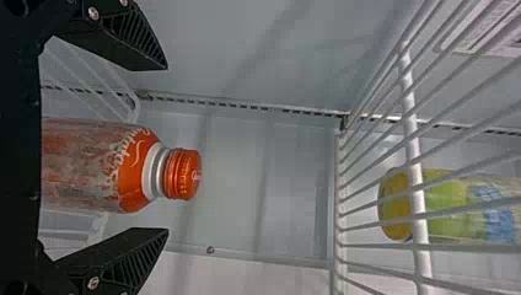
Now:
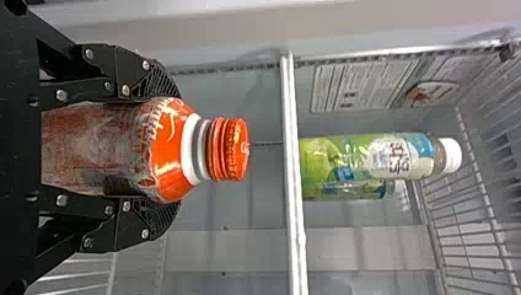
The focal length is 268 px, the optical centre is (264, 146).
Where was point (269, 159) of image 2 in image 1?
[301, 139]
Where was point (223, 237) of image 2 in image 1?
[204, 270]
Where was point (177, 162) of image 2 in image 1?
moved
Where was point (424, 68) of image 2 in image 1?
out of view
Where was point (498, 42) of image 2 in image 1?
out of view
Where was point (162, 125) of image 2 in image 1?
moved
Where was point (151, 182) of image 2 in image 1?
moved
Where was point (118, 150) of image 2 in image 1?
moved
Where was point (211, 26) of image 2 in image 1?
out of view
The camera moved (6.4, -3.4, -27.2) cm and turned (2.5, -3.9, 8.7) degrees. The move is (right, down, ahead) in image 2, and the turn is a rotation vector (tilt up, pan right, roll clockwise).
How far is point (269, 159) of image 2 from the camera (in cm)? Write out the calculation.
Match in image 1: (301, 139)
Lens distortion: small
With the camera's turn undone = (301, 139) rotated by (-2.5, 3.9, -8.7) degrees = (319, 144)
Parallax in x = 319 - 269 = 50 px
Pixels from centre = 319 - 264 = 55 px
Depth = (focal length * move right - pixels from centre * move ahead) / parallax = (268 * 6.4 - 55 * (-27.2)) / 50 = (1715.2 - (-1496)) / 50 = 3211.2 / 50 = 64.2 cm
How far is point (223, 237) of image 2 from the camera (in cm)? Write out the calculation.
Match in image 1: (204, 270)
Lens distortion: small
With the camera's turn undone = (204, 270) rotated by (-2.5, 3.9, -8.7) degrees = (242, 289)
Parallax in y = 289 - 237 = 52 px
Pixels from centre = 289 - 146 = 143 px
Depth = (focal length * move down - pixels from centre * move ahead) / parallax = (268 * (-3.4) - 143 * (-27.2)) / 52 = (-911.2 - (-3889.6)) / 52 = 2978.4 / 52 = 57.3 cm
